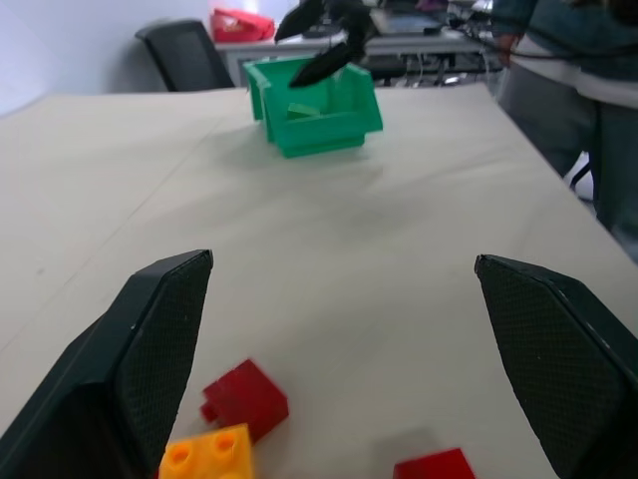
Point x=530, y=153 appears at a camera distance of 0.439 m.
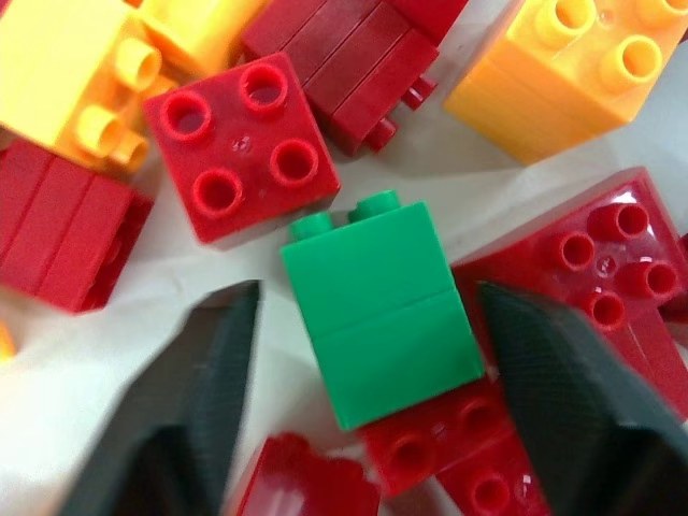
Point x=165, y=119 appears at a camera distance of 0.085 m.
